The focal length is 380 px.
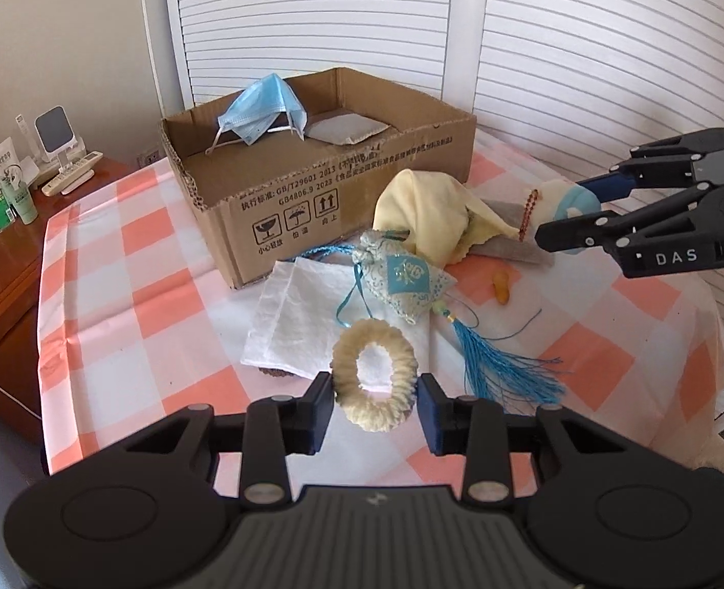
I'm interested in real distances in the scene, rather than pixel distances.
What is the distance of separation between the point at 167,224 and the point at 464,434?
1.145ft

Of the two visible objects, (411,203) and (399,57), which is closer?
(411,203)

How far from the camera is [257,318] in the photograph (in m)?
0.23

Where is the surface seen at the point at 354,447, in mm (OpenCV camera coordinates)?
(-5, 85, 202)

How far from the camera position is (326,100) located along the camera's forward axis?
1.563 ft

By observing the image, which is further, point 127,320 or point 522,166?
point 522,166

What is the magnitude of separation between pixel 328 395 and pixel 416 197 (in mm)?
175

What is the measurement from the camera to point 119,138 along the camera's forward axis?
0.81m

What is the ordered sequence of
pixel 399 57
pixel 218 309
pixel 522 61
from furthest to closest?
pixel 399 57
pixel 522 61
pixel 218 309

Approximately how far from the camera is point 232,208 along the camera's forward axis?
0.749 feet

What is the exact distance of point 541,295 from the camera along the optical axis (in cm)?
27.2

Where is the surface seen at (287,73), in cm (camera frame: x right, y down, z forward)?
(-15.8, -45.3, 68.0)

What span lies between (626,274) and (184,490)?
18.8cm

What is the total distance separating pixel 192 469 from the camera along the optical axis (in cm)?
6.8

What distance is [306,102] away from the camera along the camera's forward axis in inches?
18.17

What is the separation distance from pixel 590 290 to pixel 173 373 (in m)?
0.32

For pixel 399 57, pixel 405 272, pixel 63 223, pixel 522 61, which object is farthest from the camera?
pixel 399 57

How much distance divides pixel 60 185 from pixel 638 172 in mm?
790

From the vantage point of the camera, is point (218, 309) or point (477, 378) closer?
point (477, 378)

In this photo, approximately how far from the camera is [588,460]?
0.06 metres

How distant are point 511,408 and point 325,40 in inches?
26.50

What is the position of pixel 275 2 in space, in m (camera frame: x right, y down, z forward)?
(-0.176, -0.567, 0.568)

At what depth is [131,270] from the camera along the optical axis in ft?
0.98
